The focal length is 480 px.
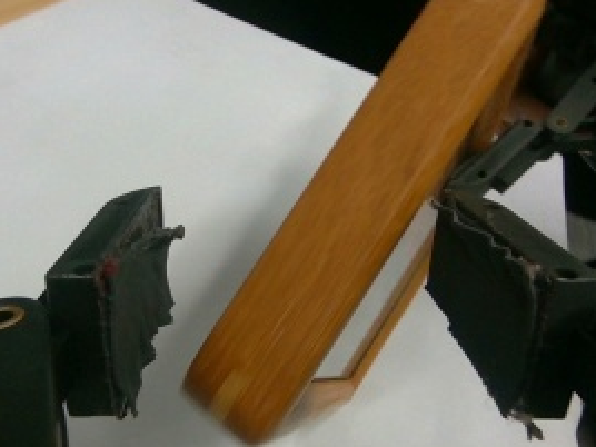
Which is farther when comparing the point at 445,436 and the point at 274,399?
the point at 445,436

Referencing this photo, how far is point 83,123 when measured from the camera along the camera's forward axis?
334mm

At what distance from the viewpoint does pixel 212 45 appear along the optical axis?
469mm

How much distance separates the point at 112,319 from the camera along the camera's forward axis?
0.070m

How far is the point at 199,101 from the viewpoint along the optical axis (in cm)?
39.6

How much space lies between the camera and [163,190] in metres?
0.315

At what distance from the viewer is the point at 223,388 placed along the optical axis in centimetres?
10.1

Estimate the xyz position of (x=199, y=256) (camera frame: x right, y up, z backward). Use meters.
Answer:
(-0.060, -0.020, -0.288)

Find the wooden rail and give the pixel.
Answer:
(363, 199)

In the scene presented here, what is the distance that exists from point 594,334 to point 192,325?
21.1cm

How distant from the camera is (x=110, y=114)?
35.1 cm

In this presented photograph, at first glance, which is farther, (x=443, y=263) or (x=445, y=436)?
(x=445, y=436)

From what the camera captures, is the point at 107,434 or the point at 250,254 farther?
the point at 250,254

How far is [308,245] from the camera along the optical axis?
95mm

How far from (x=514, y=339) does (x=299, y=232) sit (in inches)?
1.61

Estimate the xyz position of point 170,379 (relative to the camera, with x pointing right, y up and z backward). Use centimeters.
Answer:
(-6.3, -7.6, -23.2)

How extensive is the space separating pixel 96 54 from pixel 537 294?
42.1cm

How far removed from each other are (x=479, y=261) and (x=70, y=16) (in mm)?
476
